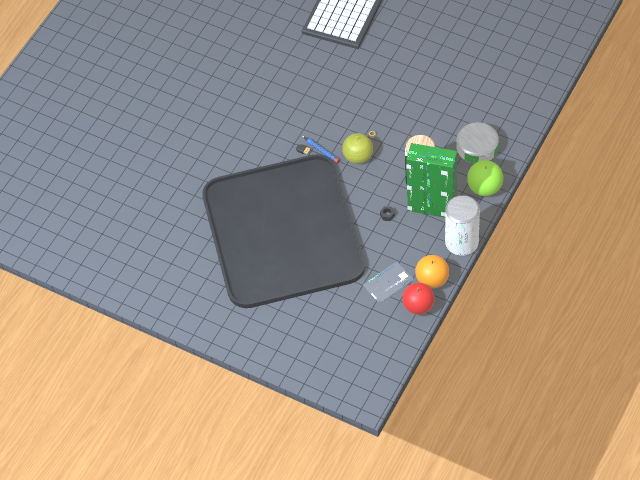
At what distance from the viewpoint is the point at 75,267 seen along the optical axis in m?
3.58

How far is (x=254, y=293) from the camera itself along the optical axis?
138.56 inches

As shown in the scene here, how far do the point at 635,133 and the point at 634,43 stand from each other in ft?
0.98

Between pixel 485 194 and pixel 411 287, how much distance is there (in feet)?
0.90

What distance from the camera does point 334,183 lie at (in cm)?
365.1

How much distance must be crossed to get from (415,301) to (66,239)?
724mm

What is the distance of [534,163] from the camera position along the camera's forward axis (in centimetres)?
462.3

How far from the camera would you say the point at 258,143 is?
3.72 meters

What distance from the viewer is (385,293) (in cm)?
350.6

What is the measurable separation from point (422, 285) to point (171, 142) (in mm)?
646

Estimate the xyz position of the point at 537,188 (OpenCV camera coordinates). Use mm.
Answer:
(552, -131, 4581)

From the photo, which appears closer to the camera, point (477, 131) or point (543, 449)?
point (477, 131)

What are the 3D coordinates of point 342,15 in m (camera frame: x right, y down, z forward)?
(0.048, -0.482, 3.875)

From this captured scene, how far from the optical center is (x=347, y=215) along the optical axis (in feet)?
11.83

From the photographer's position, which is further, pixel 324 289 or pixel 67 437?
pixel 67 437

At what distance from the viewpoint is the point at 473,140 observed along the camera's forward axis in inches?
143.74

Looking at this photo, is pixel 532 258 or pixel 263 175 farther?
pixel 532 258
